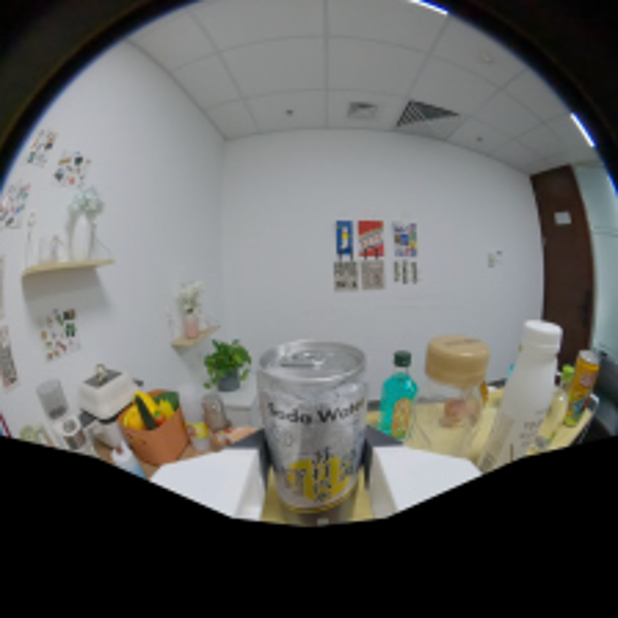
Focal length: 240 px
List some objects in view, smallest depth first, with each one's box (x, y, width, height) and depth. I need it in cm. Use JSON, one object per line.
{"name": "clear jar with tan lid", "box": [406, 337, 82, 121], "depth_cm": 10.6}
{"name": "green glass bottle", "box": [378, 350, 39, 91], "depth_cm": 22.1}
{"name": "brown basket", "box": [119, 408, 71, 58], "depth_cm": 47.5}
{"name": "yellow banana", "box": [135, 392, 25, 22], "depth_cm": 51.9}
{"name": "white bottle", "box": [179, 383, 31, 69], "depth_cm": 57.3}
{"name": "pink flower vase", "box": [185, 315, 14, 24], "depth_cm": 125.2}
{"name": "green potted plant", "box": [204, 339, 47, 53], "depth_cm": 126.5}

